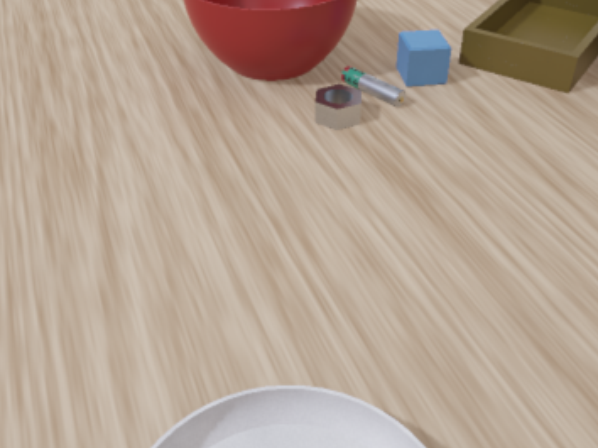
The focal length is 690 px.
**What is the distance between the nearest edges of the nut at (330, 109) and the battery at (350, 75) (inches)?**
0.6

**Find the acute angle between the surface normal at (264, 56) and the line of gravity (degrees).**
64

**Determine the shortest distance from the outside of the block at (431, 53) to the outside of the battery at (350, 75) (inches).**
0.6

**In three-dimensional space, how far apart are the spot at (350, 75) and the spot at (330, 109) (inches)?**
1.9

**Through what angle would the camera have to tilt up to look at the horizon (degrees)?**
39

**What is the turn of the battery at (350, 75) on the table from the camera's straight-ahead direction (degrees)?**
43

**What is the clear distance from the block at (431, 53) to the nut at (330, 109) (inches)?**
1.6

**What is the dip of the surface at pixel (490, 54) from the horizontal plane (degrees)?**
90

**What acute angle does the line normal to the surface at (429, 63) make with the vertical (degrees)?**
90

